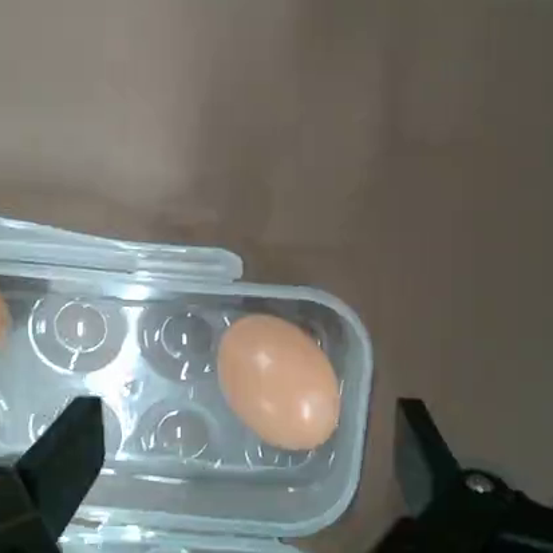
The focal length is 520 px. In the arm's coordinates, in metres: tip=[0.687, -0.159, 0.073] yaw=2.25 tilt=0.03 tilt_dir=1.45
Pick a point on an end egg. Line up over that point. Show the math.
End egg: pixel (277, 380)
Spot straight below the gripper: (257, 360)
Error right in the image ≈ 0.007 m
Error up in the image ≈ -0.007 m
Image right, in the arm's axes = (cos(yaw), sin(yaw)) = (cos(2.25), sin(2.25)) = (-0.628, 0.778)
Image up, in the arm's axes = (-sin(yaw), cos(yaw)) = (-0.778, -0.628)
Move = error right * image right + error up * image up = 0.007 * (-0.628, 0.778) + (-0.007) * (-0.778, -0.628) = (0.001, 0.010) m
Goal = tip + move = (0.687, -0.159) + (0.001, 0.010) = (0.688, -0.149) m
Length of the move = sqrt(0.001^2 + 0.010^2) = 0.010 m
Lined up before the move (within 0.02 m)? 0.010 < 0.02, so yes
